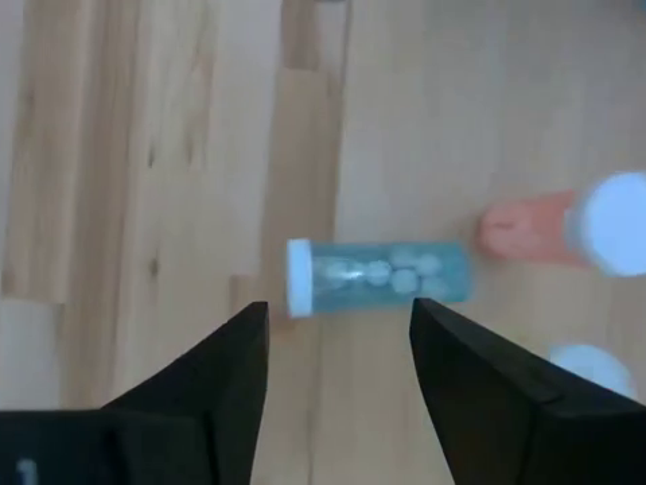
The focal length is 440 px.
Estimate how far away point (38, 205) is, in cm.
29.9
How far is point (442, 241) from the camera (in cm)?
17.0
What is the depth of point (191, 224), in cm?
30.8
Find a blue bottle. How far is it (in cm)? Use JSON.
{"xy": [380, 271], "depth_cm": 15.6}
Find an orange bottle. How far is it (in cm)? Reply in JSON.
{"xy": [583, 225], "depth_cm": 11.2}
